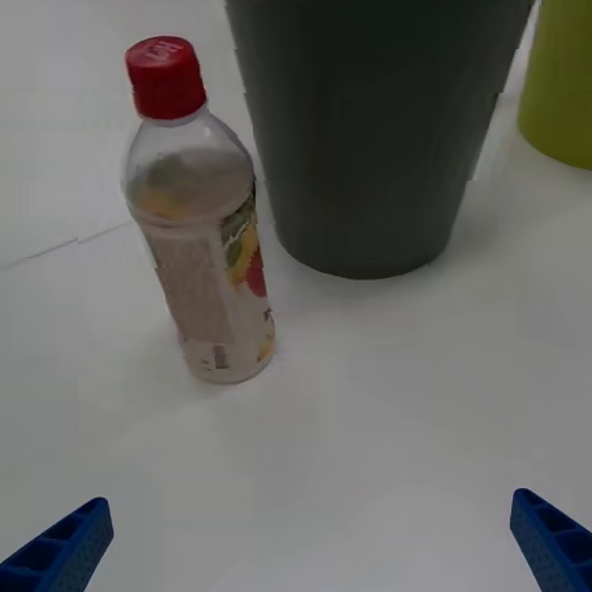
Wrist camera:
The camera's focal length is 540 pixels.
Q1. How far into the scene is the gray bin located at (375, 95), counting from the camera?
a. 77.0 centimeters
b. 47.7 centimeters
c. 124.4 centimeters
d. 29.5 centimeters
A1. d

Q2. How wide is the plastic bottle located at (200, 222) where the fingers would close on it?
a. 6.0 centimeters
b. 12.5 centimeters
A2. a

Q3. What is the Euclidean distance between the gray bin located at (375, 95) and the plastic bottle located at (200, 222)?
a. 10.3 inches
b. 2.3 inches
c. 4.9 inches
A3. c

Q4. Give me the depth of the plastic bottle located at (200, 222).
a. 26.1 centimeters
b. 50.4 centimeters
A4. a

